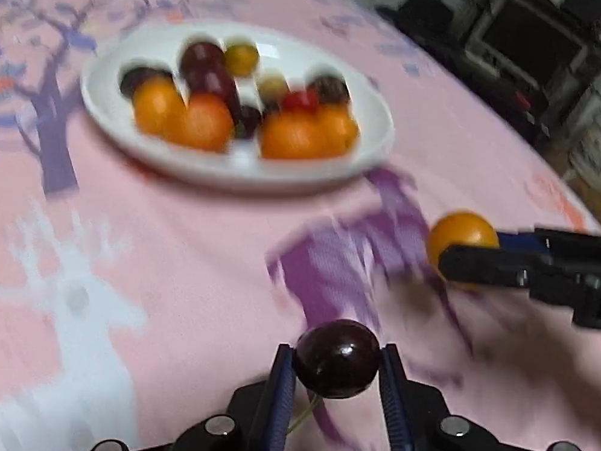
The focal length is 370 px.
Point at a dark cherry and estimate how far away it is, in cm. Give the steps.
Location: (337, 368)
Endpoints: (329, 322), (345, 398)
Size in pixels = sqrt((345 - 329)**2 + (398 - 322)**2) = 78 px
Physical size ~ 2.6 cm
Depth = focal length * physical size / size in pixels = 370 * 2.6 / 78 = 12.3 cm
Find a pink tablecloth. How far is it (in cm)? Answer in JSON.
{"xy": [196, 254], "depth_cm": 19.0}
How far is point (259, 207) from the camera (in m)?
0.225
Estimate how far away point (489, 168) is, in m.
0.383
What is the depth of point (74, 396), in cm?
12.4
